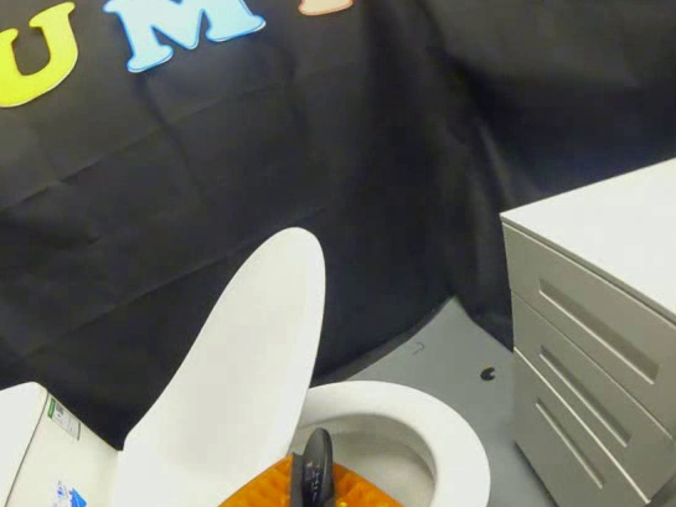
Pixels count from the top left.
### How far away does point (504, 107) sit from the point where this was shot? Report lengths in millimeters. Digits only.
946

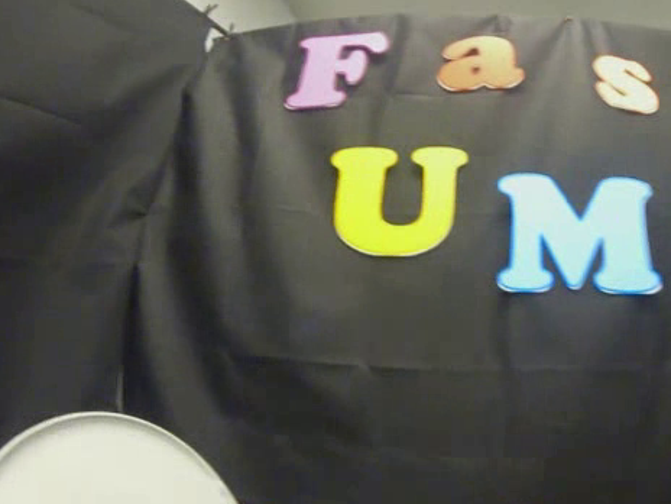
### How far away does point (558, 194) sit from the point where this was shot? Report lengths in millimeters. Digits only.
1029

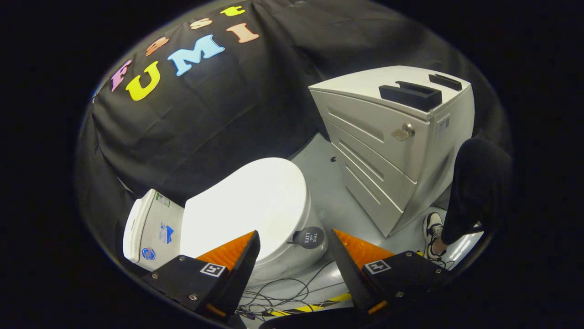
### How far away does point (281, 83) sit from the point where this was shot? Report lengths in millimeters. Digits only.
937

